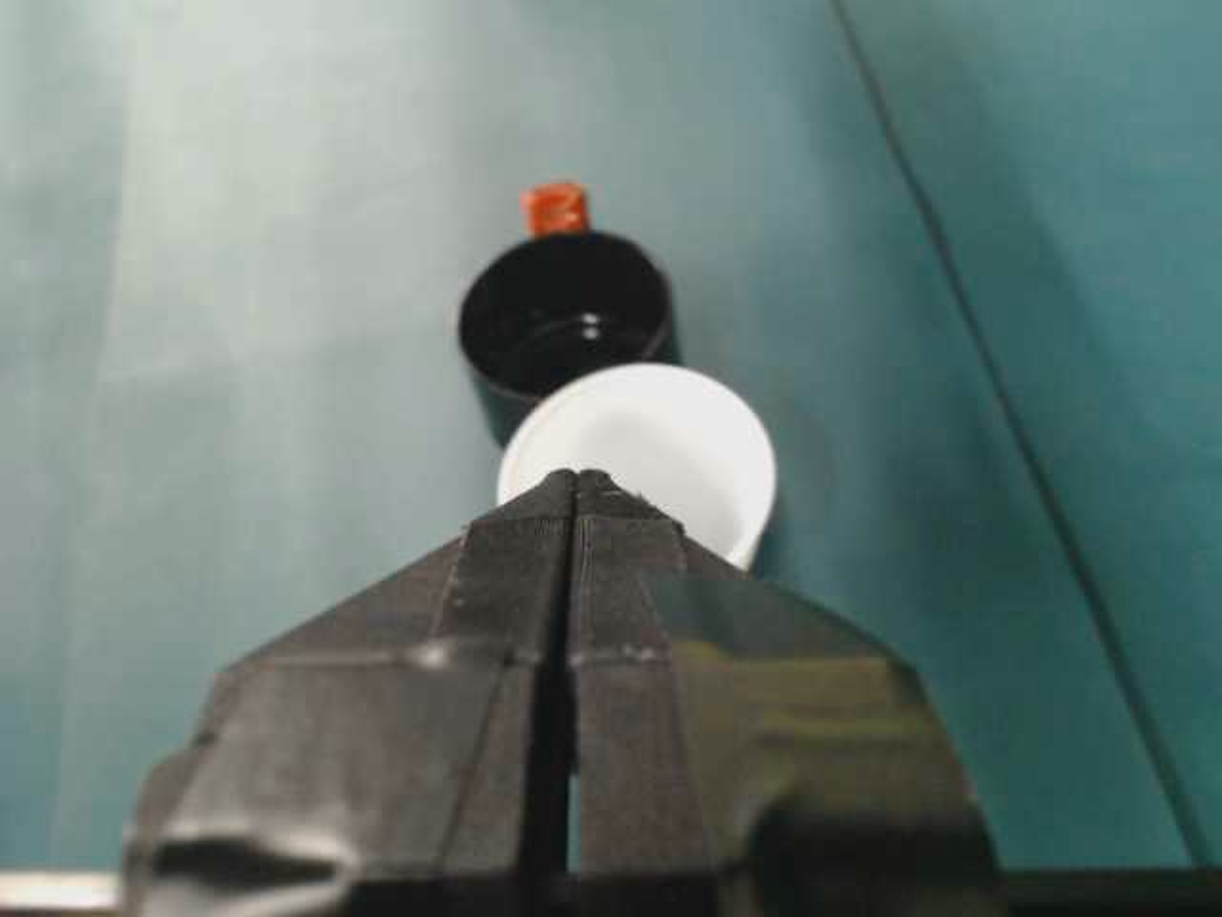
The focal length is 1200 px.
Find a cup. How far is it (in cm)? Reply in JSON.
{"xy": [575, 304], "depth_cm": 43.3}
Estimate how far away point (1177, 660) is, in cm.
35.8
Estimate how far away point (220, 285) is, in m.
0.503
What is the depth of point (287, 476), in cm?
44.0
